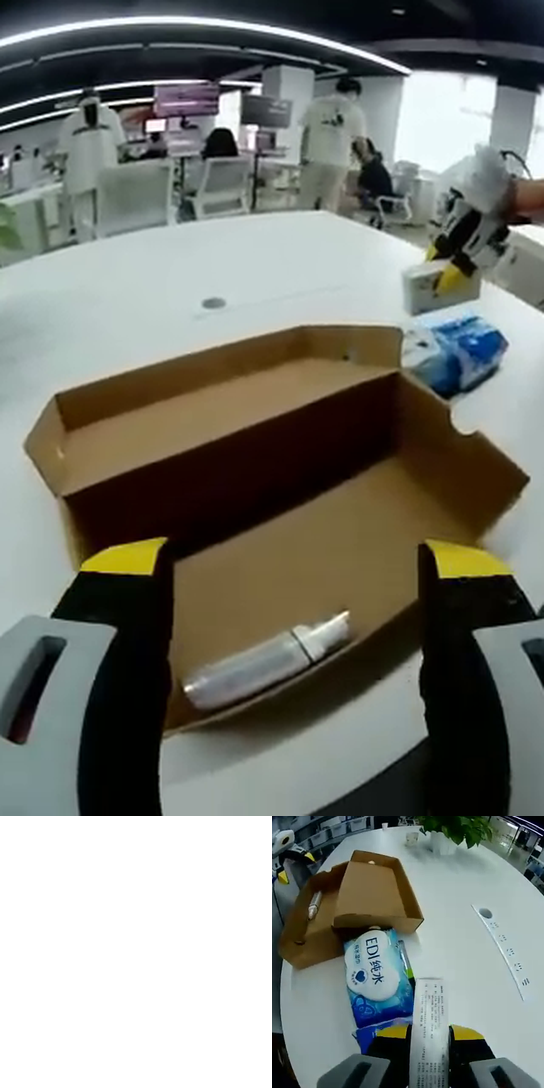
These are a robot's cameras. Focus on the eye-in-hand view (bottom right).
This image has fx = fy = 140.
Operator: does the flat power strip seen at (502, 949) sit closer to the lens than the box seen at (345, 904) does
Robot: No
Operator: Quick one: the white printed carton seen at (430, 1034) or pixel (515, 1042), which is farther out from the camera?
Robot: Pixel (515, 1042)
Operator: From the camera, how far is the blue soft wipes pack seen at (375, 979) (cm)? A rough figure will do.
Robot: ~17 centimeters
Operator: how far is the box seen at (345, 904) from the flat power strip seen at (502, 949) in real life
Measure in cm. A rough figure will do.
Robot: ~35 centimeters
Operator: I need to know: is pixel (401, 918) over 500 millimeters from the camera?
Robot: No
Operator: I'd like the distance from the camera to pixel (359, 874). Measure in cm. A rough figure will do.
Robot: ~31 centimeters
